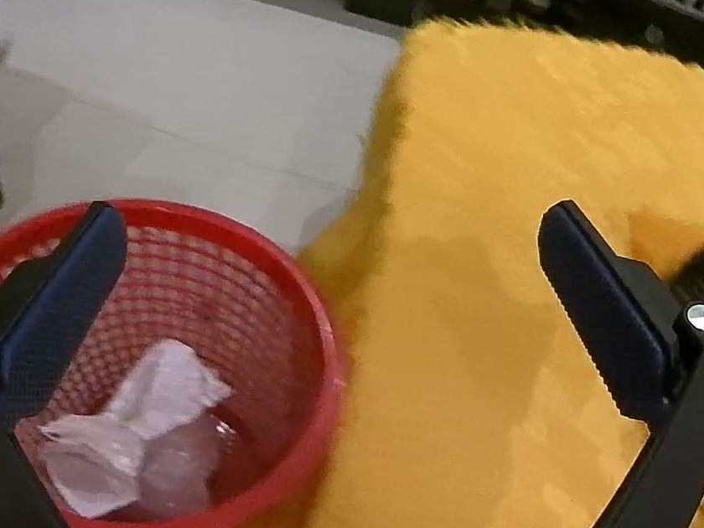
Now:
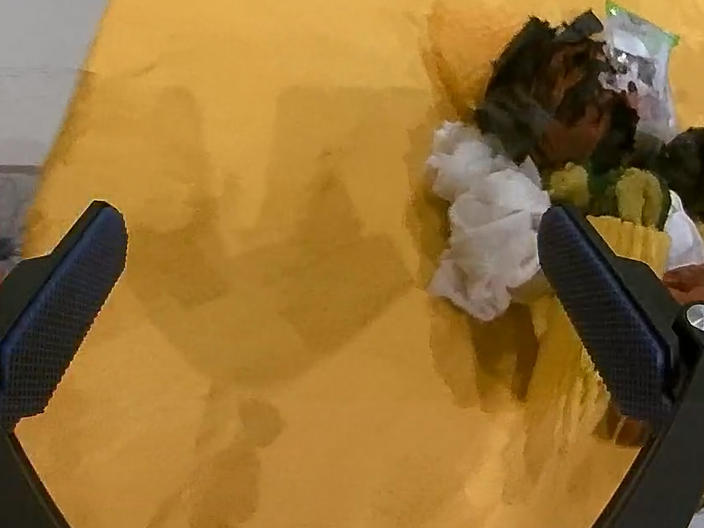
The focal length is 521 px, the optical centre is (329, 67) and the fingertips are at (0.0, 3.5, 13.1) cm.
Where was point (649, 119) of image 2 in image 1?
out of view
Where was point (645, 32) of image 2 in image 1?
out of view
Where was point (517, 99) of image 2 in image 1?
[695, 286]
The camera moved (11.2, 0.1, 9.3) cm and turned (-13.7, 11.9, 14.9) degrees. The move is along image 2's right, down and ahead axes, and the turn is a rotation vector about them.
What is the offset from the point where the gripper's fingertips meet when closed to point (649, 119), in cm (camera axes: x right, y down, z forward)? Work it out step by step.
In image 1: out of view, so can't triangulate
Estimated depth ≈ 24.9 cm
Right of the camera ≈ 17.7 cm
Down from the camera ≈ 2.9 cm
From the fingertips = (right, down, depth) - fingertips = (17.7, 2.9, 24.9) - (0.0, 3.5, 13.1) = (17.7, -0.6, 11.8) cm
Between the fingers? no
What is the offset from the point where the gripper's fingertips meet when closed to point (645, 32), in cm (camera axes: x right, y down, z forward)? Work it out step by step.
In image 1: out of view, so can't triangulate
Estimated depth ≈ 28.4 cm
Right of the camera ≈ 19.9 cm
Down from the camera ≈ -2.2 cm
From the fingertips = (right, down, depth) - fingertips = (19.9, -2.2, 28.4) - (0.0, 3.5, 13.1) = (19.9, -5.7, 15.3) cm
Between the fingers? no
